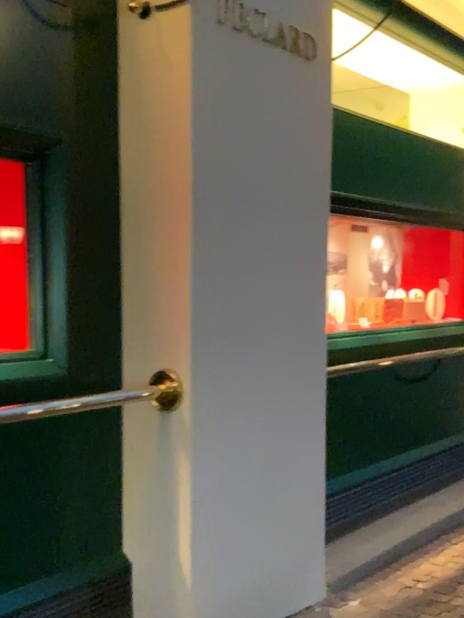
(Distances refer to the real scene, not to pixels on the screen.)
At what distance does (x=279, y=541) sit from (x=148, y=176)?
5.08 feet

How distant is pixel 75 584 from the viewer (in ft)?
9.95

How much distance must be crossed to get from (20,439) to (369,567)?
2.10 metres

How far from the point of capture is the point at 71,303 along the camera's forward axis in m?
3.10

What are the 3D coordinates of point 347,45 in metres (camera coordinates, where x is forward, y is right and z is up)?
(4.78, 0.59, 1.34)

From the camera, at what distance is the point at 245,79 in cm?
336

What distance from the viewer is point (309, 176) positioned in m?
3.61

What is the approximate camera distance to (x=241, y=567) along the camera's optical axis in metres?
3.41

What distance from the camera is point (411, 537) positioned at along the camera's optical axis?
15.5ft

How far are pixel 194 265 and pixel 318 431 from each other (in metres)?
1.01

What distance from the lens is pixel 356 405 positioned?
4827 millimetres

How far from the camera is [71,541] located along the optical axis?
3053 millimetres

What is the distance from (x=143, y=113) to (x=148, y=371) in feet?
2.93

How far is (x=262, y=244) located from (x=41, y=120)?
981mm

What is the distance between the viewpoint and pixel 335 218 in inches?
184

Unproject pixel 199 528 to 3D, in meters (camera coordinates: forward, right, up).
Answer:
(3.16, -0.12, -0.78)

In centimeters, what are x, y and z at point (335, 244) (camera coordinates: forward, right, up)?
(475, 53, 33)
